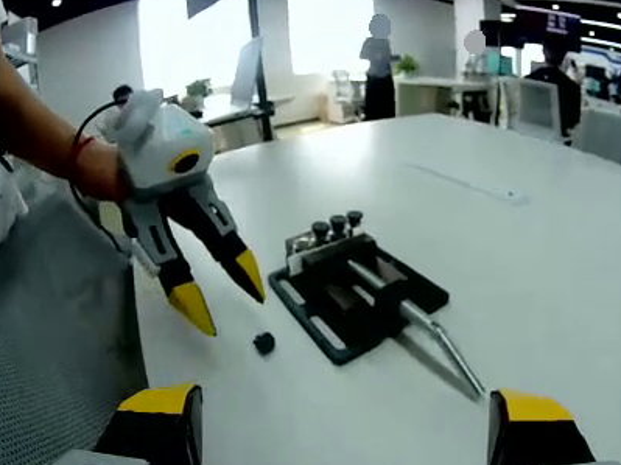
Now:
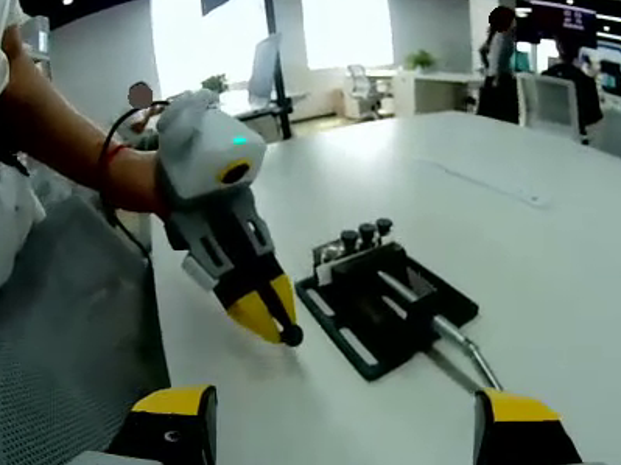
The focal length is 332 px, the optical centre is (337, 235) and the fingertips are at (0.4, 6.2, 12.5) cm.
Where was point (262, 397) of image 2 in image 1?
[234, 383]
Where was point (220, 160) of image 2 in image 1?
[171, 151]
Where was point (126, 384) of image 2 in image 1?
[106, 376]
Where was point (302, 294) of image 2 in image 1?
[275, 285]
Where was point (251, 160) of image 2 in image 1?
[201, 151]
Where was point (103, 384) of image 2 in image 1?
[84, 375]
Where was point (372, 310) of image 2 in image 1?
[341, 298]
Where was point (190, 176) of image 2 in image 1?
[145, 166]
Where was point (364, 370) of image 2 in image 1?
[333, 355]
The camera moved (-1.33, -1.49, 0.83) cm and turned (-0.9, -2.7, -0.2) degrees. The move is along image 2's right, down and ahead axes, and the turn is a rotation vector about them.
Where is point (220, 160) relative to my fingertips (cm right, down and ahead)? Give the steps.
Same point in image 1: (171, 151)
Lens distortion: too large to triangulate
Depth by eye: about 21.1 cm
Right of the camera: about -7.9 cm
Down from the camera: about -5.1 cm
Offset = (right, down, depth) - fingertips = (-7.9, -5.1, 21.1) - (0.4, 6.2, 12.5) = (-8.3, -11.3, 8.6) cm
Would closing now pinch that exact spot? no
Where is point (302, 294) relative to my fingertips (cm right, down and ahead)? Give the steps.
Same point in image 1: (275, 285)
Lens distortion: small
Corrected for the turn = (275, 285) rotated by (0.9, 2.7, 0.2) degrees = (291, 279)
Parallax in y = 279 - 294 = -15 px
Pixels from centre = 279 - 235 = 44 px
Depth = (focal length * move down - pixels from centre * move ahead) / parallax = (332 * (-1.49) - 44 * 0.83) / (-15) = (-494.68 - 36.52) / (-15) = -531.2 / (-15) = 35.4 cm
Right of the camera = (x - centre x) * depth / focal length = (302 - 337) * 35.4 / 332 = -3.7 cm
Down from the camera = (y - centre y) * depth / focal length = (294 - 235) * 35.4 / 332 = 6.3 cm
Offset = (right, down, depth) - fingertips = (-3.7, 6.3, 35.4) - (0.4, 6.2, 12.5) = (-4.1, 0.1, 22.9) cm
Would closing now pinch that exact spot? no
